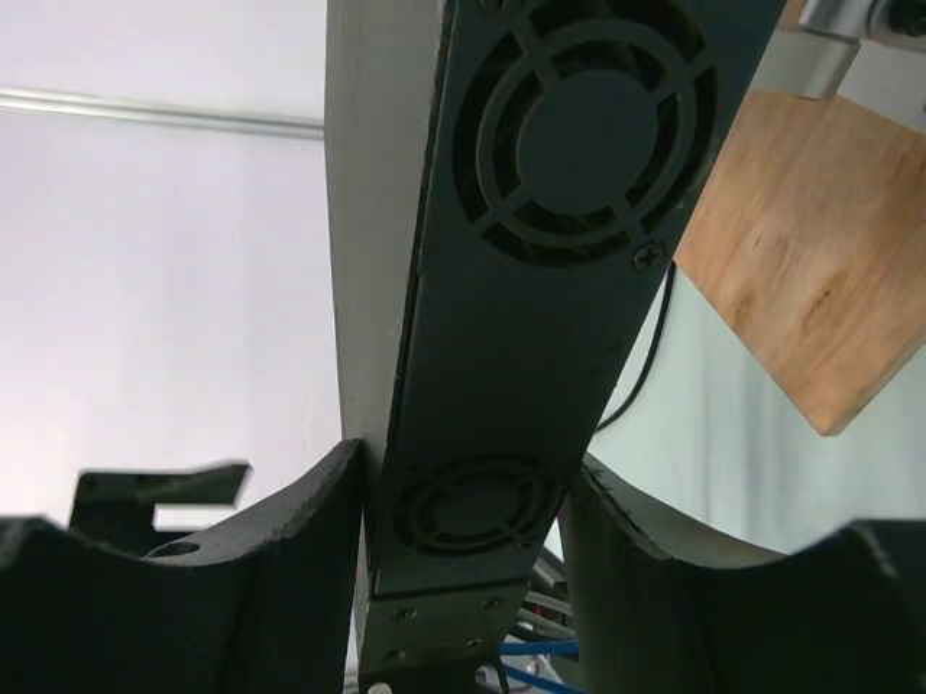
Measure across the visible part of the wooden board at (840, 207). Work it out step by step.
Actual span ≈ 17.1 cm
Edge pixels: (766, 371), (882, 117)
Span in the image = sqrt((882 - 766)^2 + (371 - 117)^2) = 279 px
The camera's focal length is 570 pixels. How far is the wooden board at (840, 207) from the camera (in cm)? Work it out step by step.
Depth = focal length * actual span / span in the image = 570 * 17.1 / 279 = 34.9 cm
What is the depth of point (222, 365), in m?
0.990
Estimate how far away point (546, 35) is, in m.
0.066
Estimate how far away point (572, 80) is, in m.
0.070
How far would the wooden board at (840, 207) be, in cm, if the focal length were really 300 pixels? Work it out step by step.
Depth = focal length * actual span / span in the image = 300 * 17.1 / 279 = 18.4 cm
